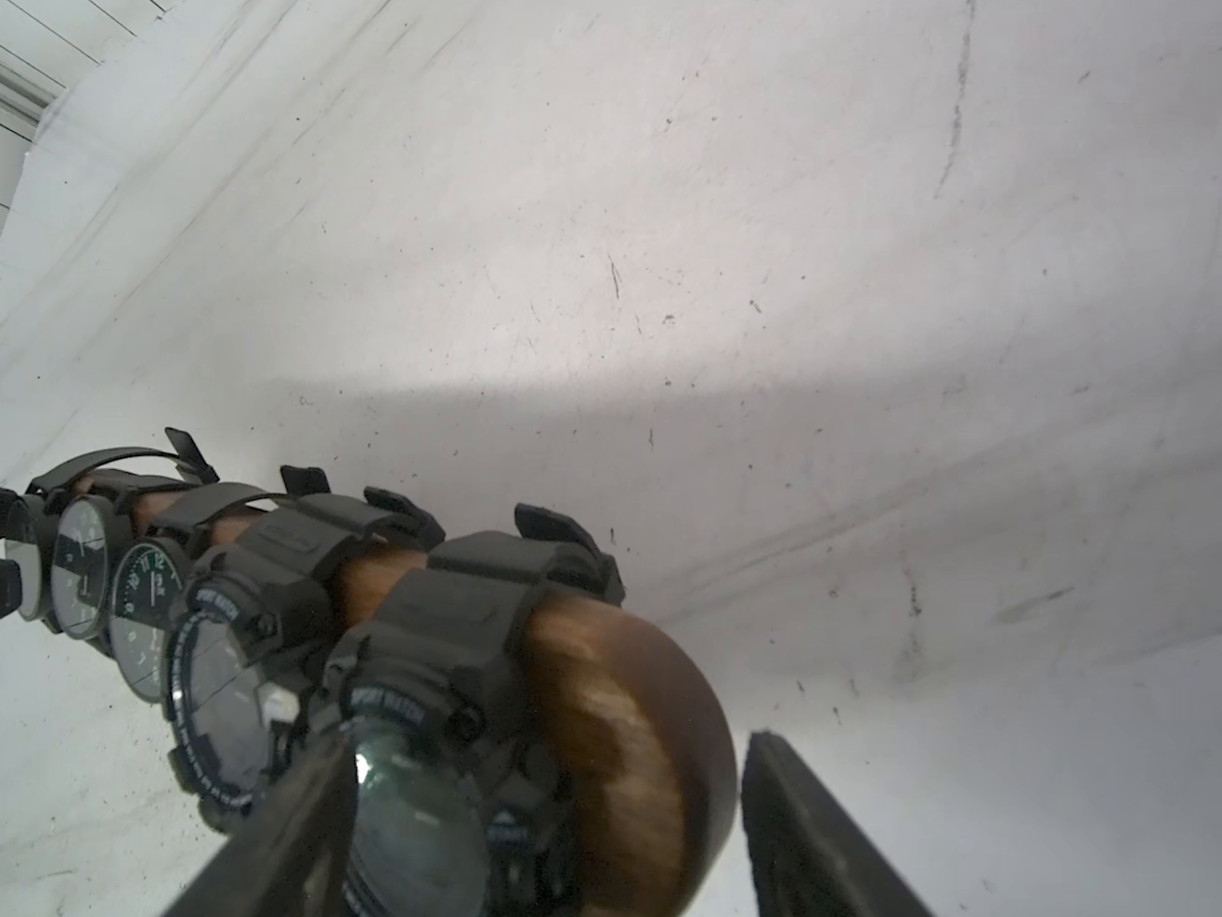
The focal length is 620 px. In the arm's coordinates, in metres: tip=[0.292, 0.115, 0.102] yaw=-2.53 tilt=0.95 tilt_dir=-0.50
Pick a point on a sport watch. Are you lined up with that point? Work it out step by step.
Sport watch: pixel (422, 832)
Going straight down, the gripper lands at: (551, 770)
Offset right in the picture ≈ -0.019 m
Offset up in the picture ≈ -0.008 m
Picture right, in the arm's axes = (cos(yaw), sin(yaw)) = (cos(-2.53), sin(-2.53)) = (-0.819, -0.574)
Picture up, in the arm's axes = (-sin(yaw), cos(yaw)) = (0.574, -0.819)
Move = offset right × picture right + offset up × picture up = -0.019 × (-0.819, -0.574) + (-0.008) × (0.574, -0.819) = (0.011, 0.017) m
New position = tip + move = (0.292, 0.115) + (0.011, 0.017) = (0.303, 0.132) m
Distance to move = √(0.011² + 0.017²) = 0.02025 m
Lined up (within 0.02 m)? 0.02025 ≥ 0.02, so no
